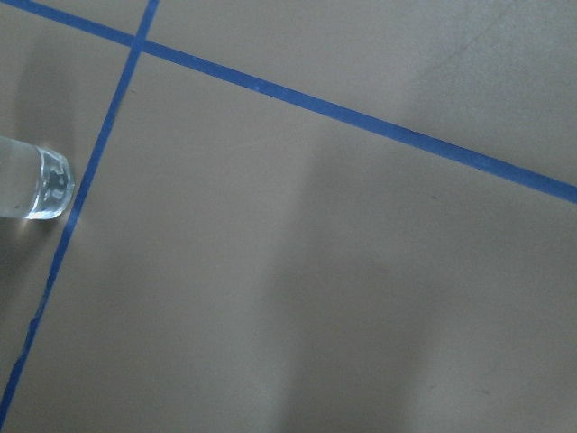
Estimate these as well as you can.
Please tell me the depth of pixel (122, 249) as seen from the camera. 341 mm
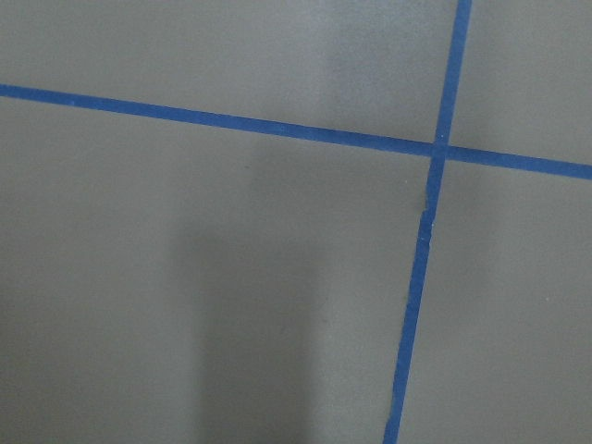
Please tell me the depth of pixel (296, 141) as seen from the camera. 324 mm
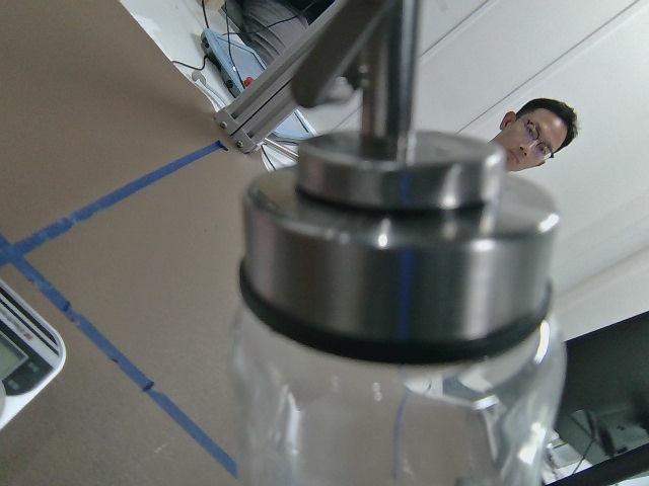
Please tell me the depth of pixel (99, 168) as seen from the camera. 418 mm
